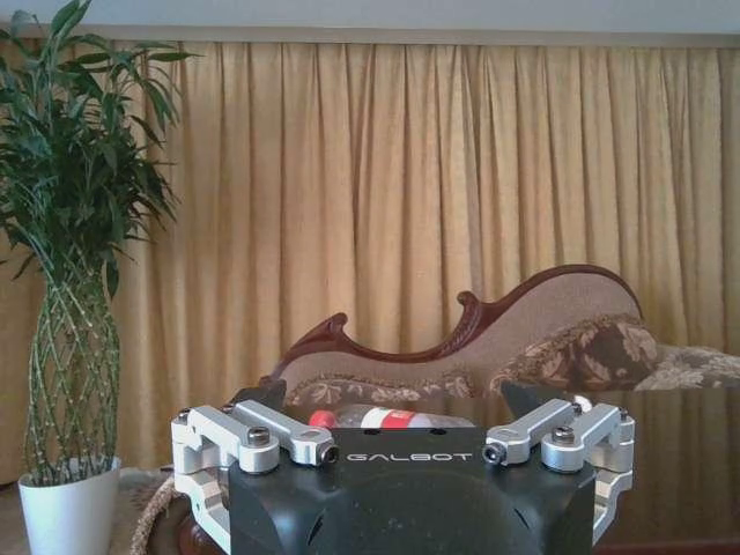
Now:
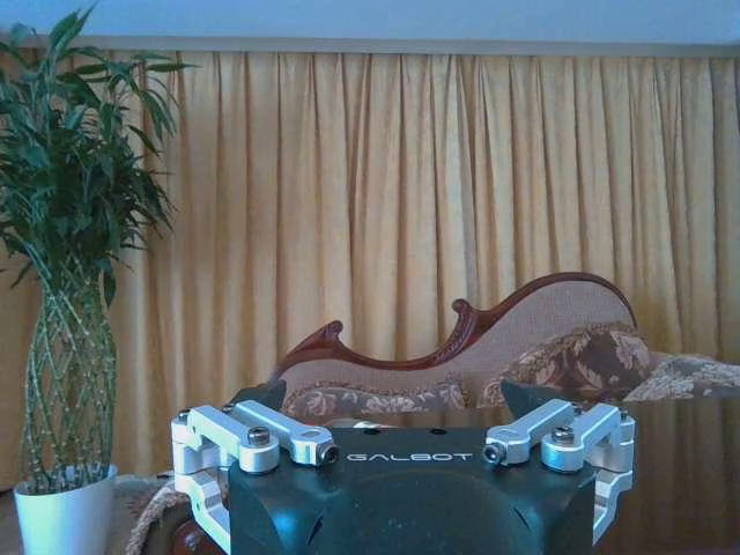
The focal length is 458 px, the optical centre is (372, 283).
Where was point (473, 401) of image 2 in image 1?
[479, 394]
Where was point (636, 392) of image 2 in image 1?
[643, 385]
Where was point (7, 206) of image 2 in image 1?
[9, 196]
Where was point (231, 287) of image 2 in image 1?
[235, 279]
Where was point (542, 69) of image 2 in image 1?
[548, 60]
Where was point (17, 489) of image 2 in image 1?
[21, 481]
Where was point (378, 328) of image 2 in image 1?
[382, 321]
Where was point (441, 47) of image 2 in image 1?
[447, 37]
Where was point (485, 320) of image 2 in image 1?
[490, 313]
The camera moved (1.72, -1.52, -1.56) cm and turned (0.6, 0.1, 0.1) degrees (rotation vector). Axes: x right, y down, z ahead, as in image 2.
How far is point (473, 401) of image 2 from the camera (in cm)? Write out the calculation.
Match in image 1: (479, 394)
Lens distortion: small
With the camera's turn undone = (479, 394) rotated by (-0.6, -0.1, -0.1) degrees = (479, 399)
Parallax in x = 479 - 473 = 6 px, too small to triangulate
Estimated depth: about 178.6 cm
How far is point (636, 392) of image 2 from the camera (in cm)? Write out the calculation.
Match in image 1: (643, 385)
Lens distortion: small
With the camera's turn undone = (643, 385) rotated by (-0.6, -0.1, -0.1) degrees = (643, 389)
Parallax in x = 643 - 636 = 7 px, too small to triangulate
Estimated depth: about 160.8 cm
